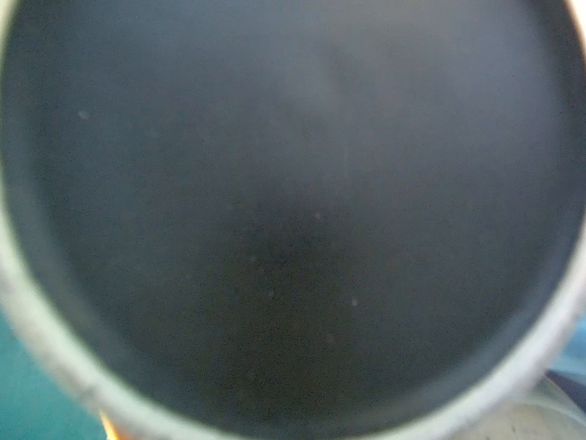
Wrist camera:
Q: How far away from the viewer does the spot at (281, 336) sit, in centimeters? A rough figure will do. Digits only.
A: 5
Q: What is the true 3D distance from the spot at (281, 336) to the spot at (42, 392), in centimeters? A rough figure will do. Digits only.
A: 18
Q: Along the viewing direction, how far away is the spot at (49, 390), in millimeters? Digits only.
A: 154
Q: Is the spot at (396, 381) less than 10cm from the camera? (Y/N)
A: Y
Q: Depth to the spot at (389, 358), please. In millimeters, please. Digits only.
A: 45
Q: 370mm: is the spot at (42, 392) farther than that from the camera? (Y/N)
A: N
